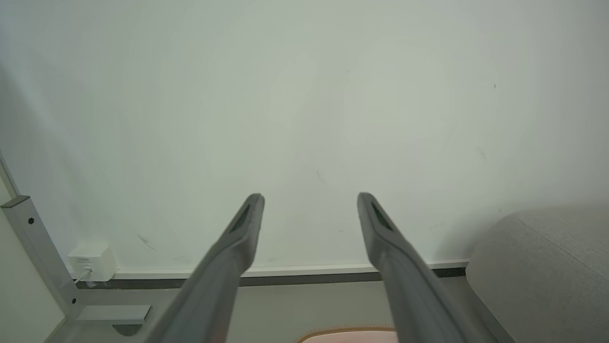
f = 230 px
[request] Camera-to-spot at (x=211, y=93) range?
[reply] ~490 millimeters
[request] Camera-to-spot at (x=188, y=170) range?
[reply] ~556 millimeters
[request] Camera-to-spot at (x=280, y=244) range?
[reply] ~668 millimeters
[request] Camera-to-spot at (x=191, y=137) range?
[reply] ~524 millimeters
[request] Camera-to-spot at (x=268, y=85) range?
[reply] ~493 millimeters
[request] Camera-to-spot at (x=133, y=157) range?
[reply] ~532 millimeters
[request] what is distance of the spot at (x=330, y=269) to the camera
[reply] ~712 millimeters
[request] Let me check the distance from the spot at (x=191, y=137) to the spot at (x=188, y=170).
[reply] ~84 millimeters
